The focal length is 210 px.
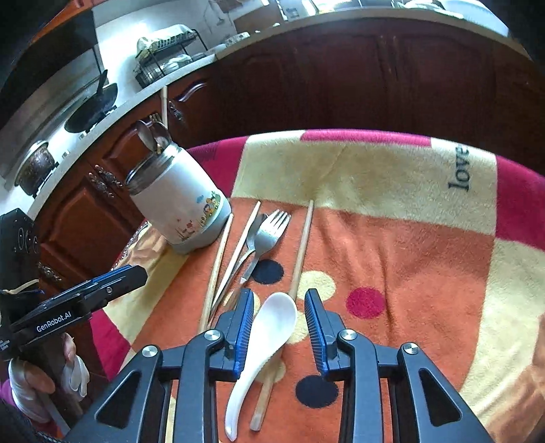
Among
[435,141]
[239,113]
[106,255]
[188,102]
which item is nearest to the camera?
[435,141]

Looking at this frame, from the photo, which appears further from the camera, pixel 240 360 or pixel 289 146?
pixel 289 146

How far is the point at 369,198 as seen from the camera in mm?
201

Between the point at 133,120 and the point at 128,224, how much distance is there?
1.399 feet

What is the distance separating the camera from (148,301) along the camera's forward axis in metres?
0.253

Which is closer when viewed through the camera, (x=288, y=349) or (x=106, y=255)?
(x=288, y=349)

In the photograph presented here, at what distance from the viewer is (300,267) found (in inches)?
7.85

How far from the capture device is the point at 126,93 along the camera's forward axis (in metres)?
0.832

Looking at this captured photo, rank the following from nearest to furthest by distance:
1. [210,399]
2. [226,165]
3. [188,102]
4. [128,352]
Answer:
1. [210,399]
2. [128,352]
3. [226,165]
4. [188,102]

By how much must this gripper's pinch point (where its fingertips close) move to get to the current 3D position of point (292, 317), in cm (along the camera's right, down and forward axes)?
(1.3, 2.3, 3.0)

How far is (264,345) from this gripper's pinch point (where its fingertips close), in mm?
54

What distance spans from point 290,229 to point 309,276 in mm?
64

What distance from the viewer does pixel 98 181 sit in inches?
21.72

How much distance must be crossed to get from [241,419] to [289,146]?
12.17 inches

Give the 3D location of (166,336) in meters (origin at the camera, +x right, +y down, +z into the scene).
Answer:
(-0.128, 0.112, 0.209)

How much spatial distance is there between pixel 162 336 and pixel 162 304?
46mm

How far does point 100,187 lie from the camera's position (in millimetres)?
568

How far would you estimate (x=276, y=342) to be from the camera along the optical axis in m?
0.153

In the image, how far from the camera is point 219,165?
329 mm

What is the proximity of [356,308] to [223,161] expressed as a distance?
29.4 cm

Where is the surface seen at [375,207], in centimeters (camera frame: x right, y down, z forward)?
(10.4, -3.6, 19.6)

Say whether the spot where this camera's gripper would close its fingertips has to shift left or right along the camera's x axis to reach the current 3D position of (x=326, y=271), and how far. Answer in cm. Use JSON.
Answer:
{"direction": "right", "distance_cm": 4.7}

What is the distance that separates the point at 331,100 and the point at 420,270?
0.880m

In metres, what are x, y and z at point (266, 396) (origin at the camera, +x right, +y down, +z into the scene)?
(-0.007, 0.126, 0.139)

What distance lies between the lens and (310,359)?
14.9cm

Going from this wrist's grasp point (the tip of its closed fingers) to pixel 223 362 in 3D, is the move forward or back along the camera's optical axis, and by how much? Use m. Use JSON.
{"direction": "back", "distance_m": 0.064}

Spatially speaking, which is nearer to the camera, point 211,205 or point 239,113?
point 211,205
